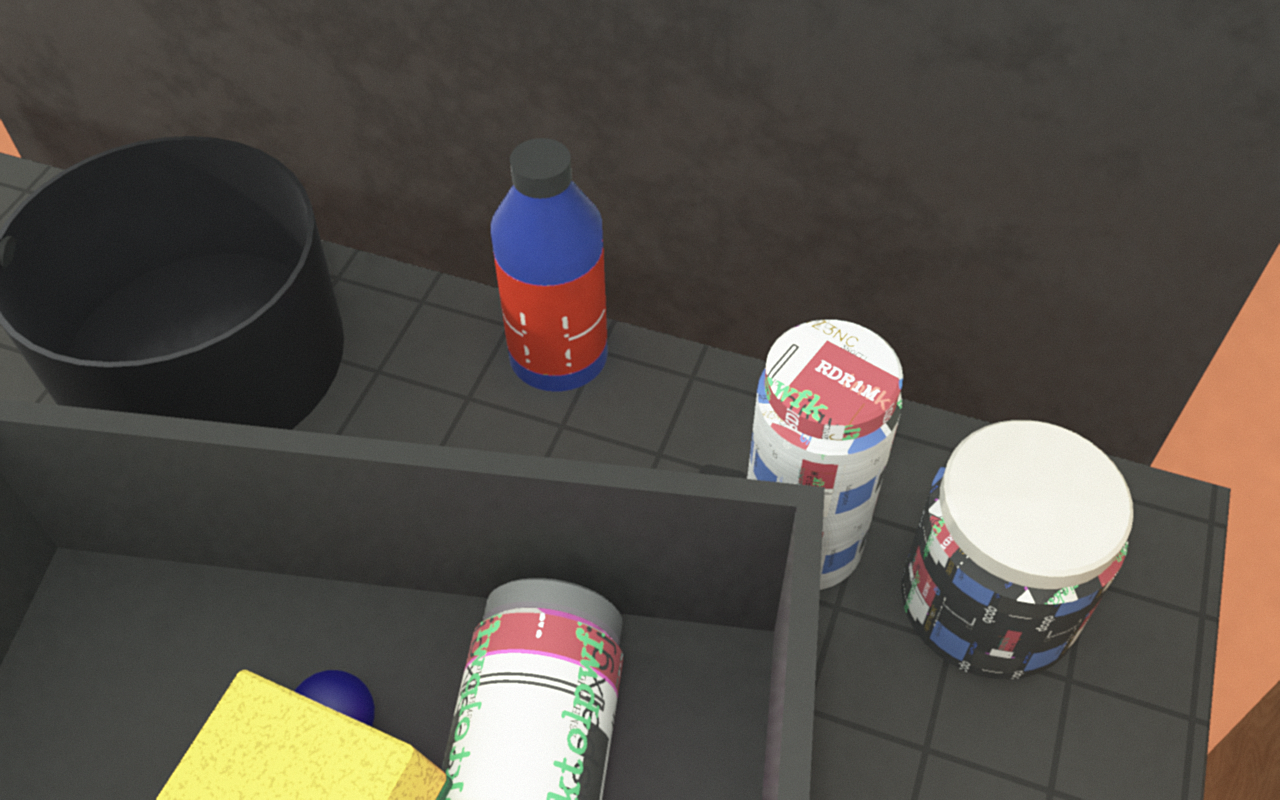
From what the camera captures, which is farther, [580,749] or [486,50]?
[486,50]

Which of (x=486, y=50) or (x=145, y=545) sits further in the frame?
(x=486, y=50)

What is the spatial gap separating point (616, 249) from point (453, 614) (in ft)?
1.404

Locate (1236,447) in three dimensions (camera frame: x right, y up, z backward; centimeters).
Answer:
(89.0, -7.1, -182.8)

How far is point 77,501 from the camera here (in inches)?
23.68

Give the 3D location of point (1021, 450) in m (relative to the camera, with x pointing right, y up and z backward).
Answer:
(0.173, -0.023, -0.557)

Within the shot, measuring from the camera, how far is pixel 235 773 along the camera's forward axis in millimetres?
492

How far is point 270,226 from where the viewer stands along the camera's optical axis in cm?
74.3

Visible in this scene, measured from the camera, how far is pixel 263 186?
2.347 feet

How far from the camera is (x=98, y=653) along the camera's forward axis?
60.8cm

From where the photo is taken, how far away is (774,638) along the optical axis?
23.77 inches

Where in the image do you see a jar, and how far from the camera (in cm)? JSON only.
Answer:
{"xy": [1015, 548], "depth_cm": 52.6}

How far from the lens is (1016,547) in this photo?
0.526 meters

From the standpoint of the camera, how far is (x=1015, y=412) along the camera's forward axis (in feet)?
3.139

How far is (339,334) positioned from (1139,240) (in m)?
0.508

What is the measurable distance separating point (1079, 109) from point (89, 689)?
632 mm

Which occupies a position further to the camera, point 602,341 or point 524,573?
point 602,341

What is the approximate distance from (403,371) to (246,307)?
11.1cm
